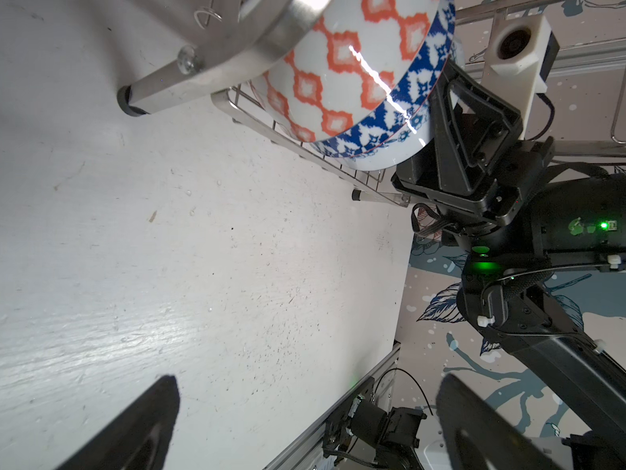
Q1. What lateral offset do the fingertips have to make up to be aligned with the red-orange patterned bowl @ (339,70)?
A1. 1.6cm to the right

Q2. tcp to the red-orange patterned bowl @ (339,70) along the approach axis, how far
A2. 7.1cm

